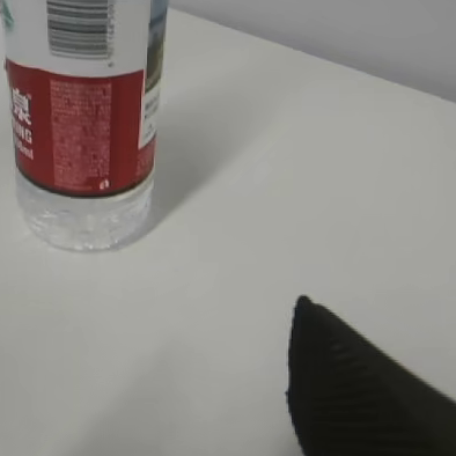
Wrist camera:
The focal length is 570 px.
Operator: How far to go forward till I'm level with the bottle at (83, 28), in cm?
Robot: 9.7
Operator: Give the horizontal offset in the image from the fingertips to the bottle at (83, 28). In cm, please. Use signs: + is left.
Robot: +1.7
